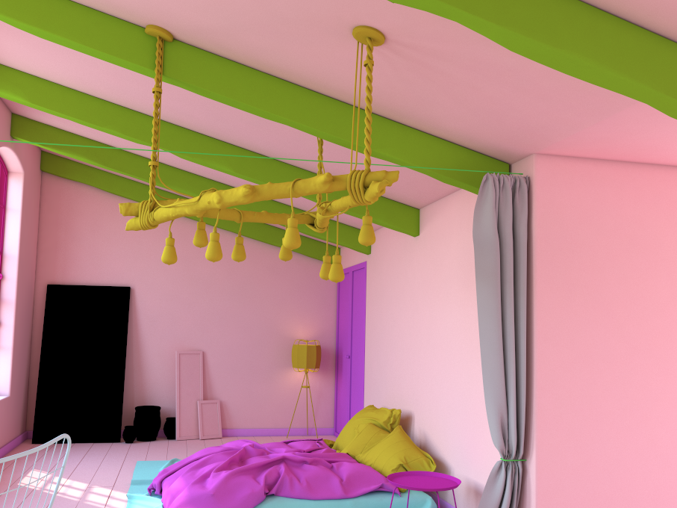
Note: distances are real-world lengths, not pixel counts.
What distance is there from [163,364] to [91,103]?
4.62 m

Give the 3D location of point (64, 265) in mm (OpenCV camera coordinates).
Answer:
(-3997, 170, 9615)

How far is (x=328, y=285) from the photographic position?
10.5 metres

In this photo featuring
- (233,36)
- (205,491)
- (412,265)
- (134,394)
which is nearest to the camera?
(233,36)

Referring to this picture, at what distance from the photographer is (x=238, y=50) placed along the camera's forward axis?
449cm

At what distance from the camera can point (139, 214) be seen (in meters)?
4.39

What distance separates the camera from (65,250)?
964 centimetres

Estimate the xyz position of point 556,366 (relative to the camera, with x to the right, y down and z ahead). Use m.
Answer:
(1.53, 0.79, 4.65)

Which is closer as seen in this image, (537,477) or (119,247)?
(537,477)

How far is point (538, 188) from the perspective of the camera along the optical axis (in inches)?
187

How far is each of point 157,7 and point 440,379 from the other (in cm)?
400

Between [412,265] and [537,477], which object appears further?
[412,265]

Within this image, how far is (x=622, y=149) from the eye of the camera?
463 centimetres

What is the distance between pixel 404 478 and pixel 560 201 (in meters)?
2.55

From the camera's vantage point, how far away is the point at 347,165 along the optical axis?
6268 millimetres

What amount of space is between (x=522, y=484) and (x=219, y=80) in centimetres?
356

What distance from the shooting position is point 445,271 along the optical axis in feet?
20.6

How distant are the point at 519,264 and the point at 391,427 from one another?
9.50ft

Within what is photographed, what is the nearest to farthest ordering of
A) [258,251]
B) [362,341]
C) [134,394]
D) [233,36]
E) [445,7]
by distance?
[445,7] < [233,36] < [362,341] < [134,394] < [258,251]

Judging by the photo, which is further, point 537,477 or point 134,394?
point 134,394

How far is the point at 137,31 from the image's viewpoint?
4543 mm

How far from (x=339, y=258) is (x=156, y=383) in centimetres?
646

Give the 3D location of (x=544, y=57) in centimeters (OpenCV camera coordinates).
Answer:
(93, -89, 302)
